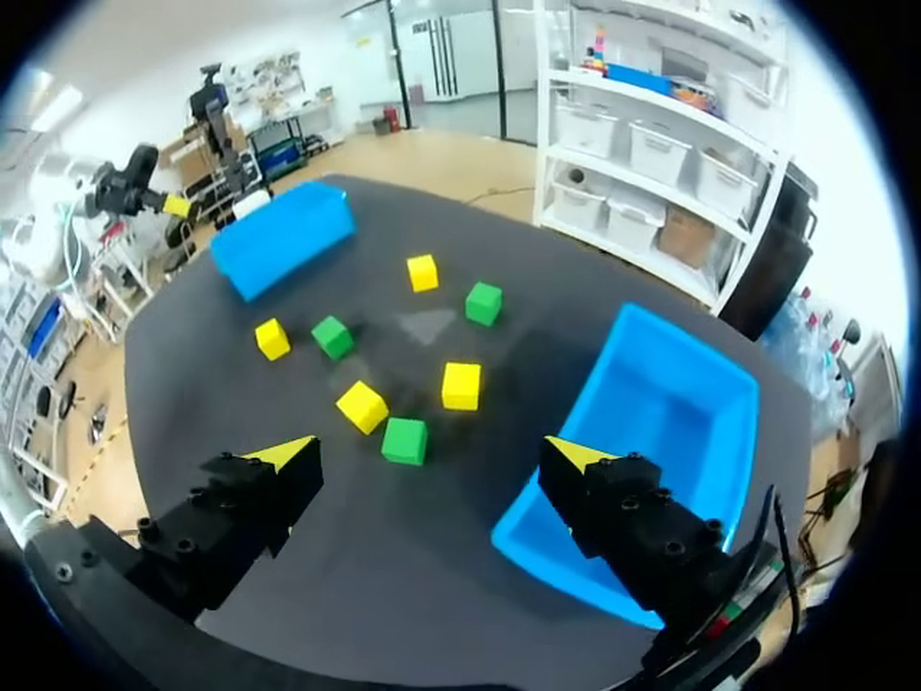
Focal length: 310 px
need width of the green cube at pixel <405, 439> 34 millimetres
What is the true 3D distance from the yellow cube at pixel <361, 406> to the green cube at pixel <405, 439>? 50 millimetres
